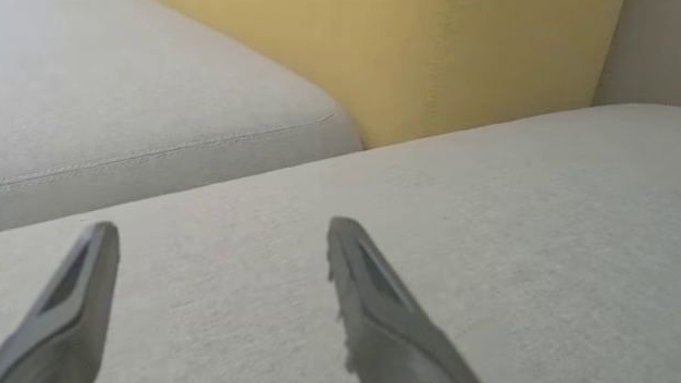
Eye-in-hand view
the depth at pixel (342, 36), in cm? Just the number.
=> 70.7
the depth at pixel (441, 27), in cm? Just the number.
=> 60.5
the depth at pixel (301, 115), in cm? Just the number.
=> 62.1
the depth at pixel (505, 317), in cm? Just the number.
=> 26.8
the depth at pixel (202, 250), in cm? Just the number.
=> 29.8
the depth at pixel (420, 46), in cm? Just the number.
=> 62.1
